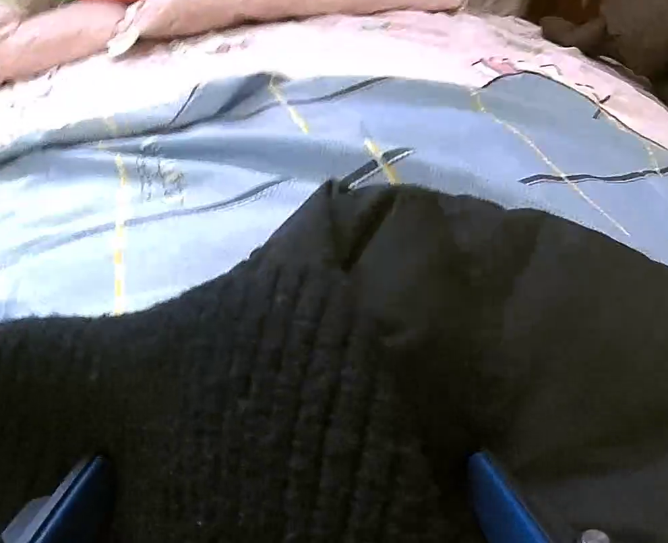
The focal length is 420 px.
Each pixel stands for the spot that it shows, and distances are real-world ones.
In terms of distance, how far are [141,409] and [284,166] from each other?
174mm

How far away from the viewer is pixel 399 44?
0.50 m

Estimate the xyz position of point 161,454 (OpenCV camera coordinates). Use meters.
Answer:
(-0.038, 0.040, 0.079)

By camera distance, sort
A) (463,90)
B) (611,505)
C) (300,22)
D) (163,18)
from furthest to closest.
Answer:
(300,22)
(163,18)
(463,90)
(611,505)

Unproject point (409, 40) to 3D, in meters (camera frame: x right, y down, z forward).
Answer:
(0.113, -0.334, 0.522)

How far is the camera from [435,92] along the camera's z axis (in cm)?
33.8

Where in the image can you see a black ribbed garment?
(298, 436)

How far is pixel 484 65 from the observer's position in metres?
0.46

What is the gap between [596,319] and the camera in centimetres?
12.5

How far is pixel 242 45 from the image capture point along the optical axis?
0.49m

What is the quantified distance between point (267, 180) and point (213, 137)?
0.07m

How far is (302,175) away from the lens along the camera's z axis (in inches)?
8.80

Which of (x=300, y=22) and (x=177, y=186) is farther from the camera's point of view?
(x=300, y=22)

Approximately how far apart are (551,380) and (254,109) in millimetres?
277

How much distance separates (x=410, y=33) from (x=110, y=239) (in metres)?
0.57

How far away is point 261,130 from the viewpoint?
270mm

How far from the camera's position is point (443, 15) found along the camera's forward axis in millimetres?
727
